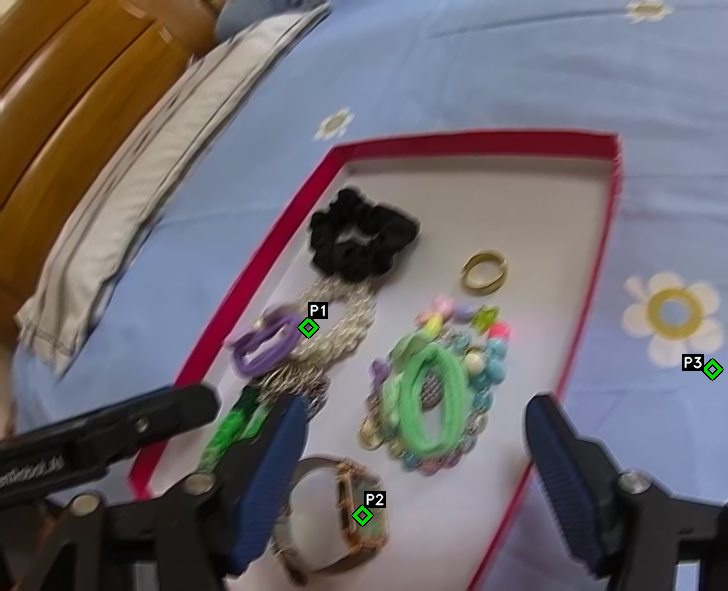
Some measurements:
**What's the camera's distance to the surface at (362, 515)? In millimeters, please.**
151 mm.

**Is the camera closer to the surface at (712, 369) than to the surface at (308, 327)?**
Yes

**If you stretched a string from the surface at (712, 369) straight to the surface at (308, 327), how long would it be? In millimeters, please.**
My estimate is 215 mm.

